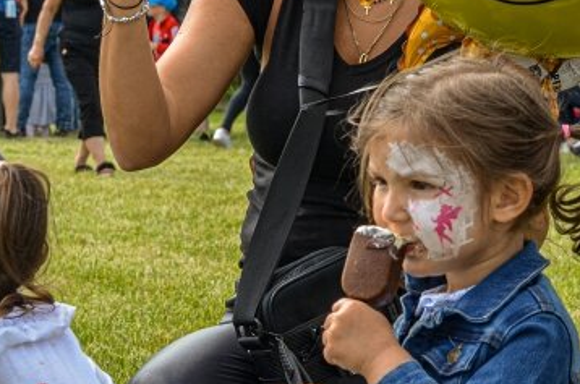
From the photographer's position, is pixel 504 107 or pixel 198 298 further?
pixel 198 298

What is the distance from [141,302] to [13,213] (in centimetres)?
367

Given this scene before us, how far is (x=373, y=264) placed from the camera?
6.87 ft

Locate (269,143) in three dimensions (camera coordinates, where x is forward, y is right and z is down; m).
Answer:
(3.03, -0.04, -0.10)

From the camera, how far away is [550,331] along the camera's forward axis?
81.4 inches

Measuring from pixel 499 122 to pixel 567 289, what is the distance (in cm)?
480

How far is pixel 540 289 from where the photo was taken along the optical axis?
2.13m

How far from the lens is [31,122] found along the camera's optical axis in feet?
53.3

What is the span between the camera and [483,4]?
7.54ft

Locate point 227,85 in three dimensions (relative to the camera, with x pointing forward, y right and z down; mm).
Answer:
(3119, -132, -227)

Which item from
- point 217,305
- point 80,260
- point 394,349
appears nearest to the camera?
point 394,349

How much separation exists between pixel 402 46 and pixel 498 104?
34.1 inches

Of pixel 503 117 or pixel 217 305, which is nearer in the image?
pixel 503 117

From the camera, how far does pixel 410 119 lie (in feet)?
7.00

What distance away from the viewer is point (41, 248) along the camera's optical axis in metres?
2.55

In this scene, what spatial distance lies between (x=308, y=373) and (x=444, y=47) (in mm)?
678

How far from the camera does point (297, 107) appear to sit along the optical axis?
2.99 meters

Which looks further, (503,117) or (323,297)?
(323,297)

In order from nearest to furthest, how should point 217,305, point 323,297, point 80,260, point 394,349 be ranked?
1. point 394,349
2. point 323,297
3. point 217,305
4. point 80,260

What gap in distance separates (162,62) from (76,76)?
8641 millimetres

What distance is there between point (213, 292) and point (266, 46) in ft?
11.0

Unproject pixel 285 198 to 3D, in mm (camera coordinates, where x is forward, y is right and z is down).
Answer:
(2898, -8, 13)

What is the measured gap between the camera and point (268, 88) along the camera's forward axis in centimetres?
305
